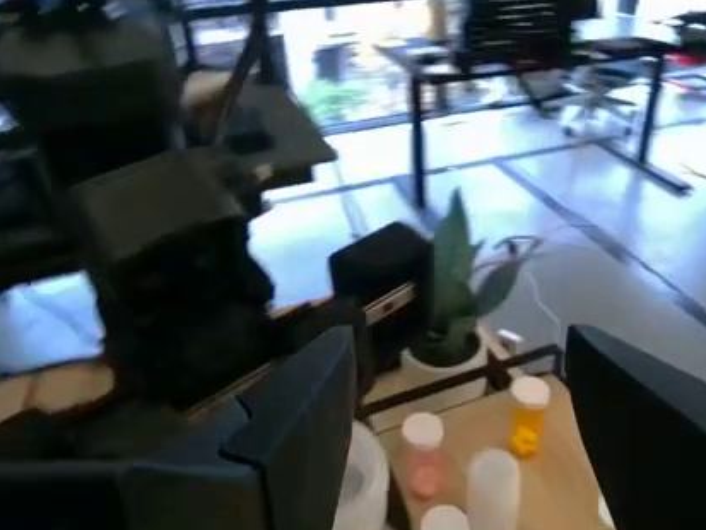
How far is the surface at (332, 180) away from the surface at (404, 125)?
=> roughly 902 millimeters
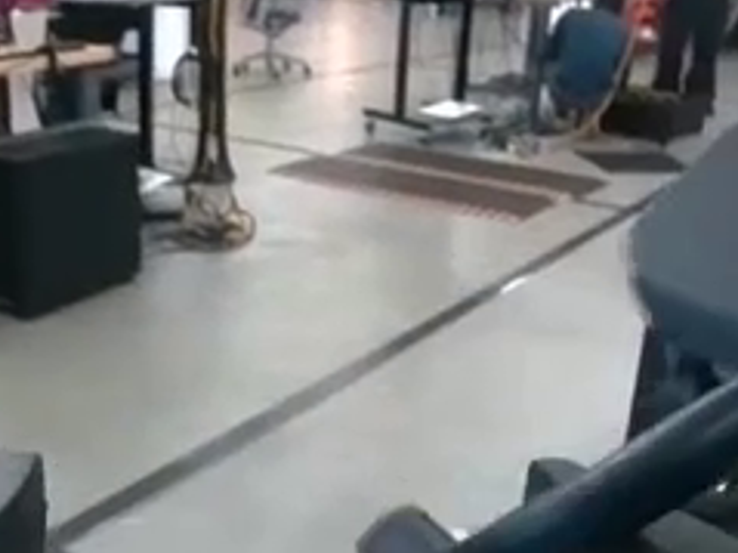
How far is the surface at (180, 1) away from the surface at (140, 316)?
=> roughly 1419 millimeters
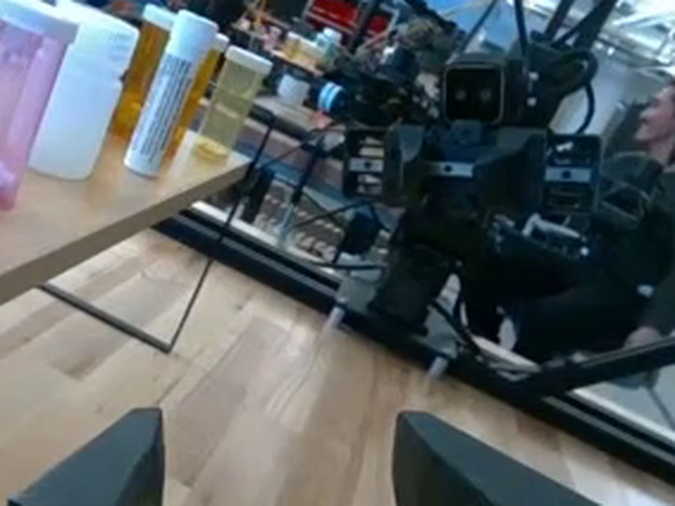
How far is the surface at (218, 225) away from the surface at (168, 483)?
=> roughly 444 millimeters
